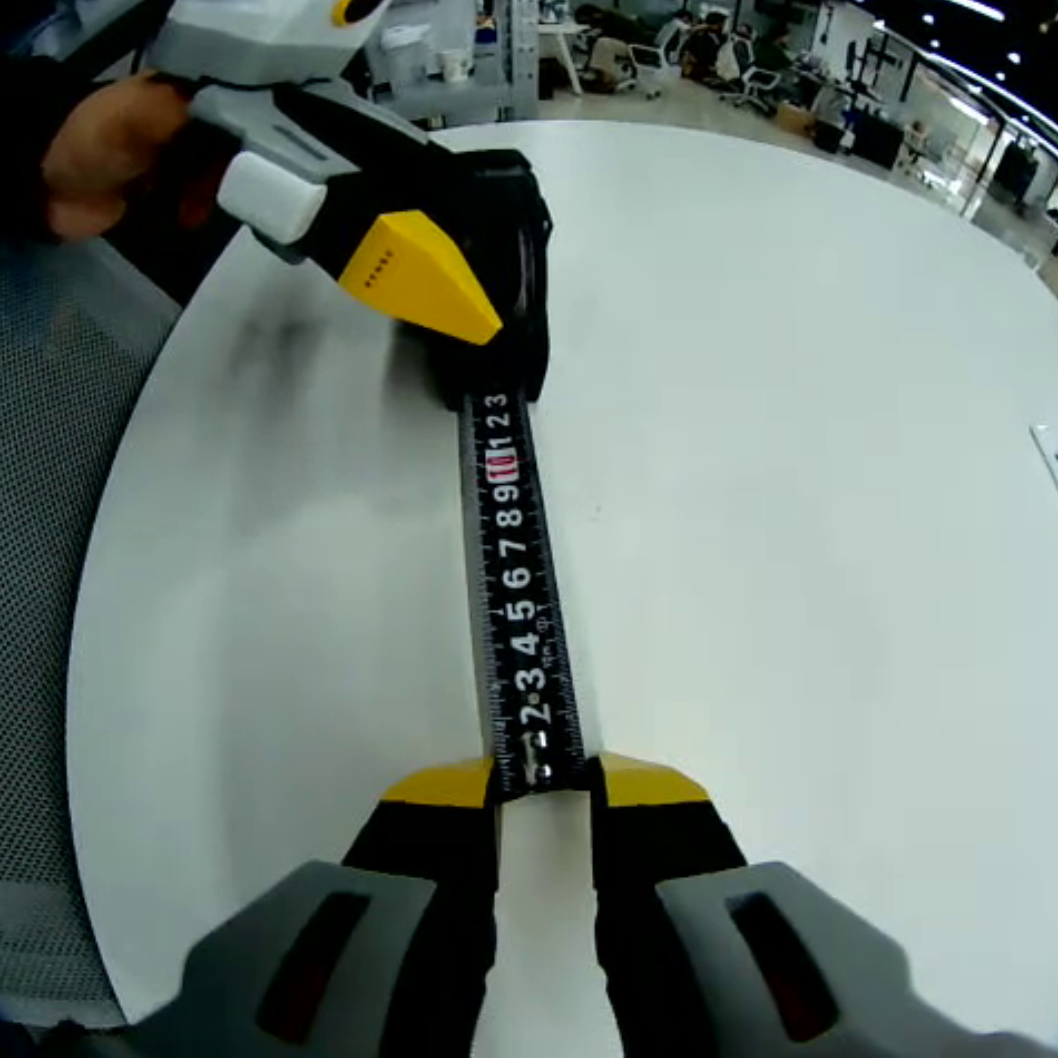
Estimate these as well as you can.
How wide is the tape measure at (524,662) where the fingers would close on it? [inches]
Roughly 1.0 in
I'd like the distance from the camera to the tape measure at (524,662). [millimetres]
Roughly 126 mm
